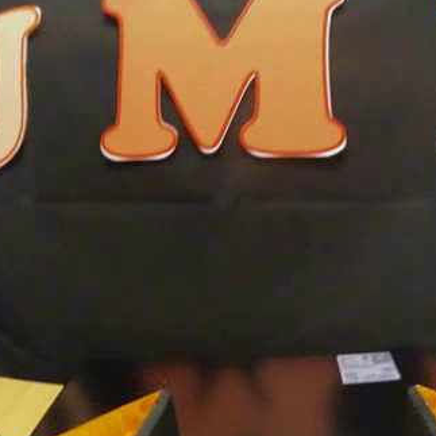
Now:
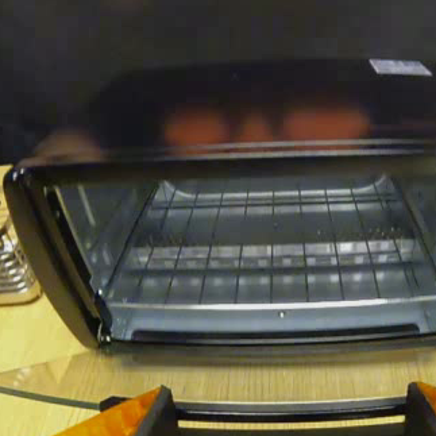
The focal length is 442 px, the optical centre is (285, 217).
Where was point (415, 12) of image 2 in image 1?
[387, 243]
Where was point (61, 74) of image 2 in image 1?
[30, 290]
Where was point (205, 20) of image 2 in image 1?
[173, 256]
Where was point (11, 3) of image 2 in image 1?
out of view
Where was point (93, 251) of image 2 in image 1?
out of view
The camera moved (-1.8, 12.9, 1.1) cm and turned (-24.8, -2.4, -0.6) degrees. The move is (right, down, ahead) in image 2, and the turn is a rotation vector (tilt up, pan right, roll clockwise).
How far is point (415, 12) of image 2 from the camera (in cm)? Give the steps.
Same point in image 1: (387, 243)
Lens distortion: too large to triangulate
Depth ≈ 57.9 cm
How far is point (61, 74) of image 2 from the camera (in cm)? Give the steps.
Same point in image 1: (30, 290)
Lens distortion: too large to triangulate
Depth ≈ 65.7 cm
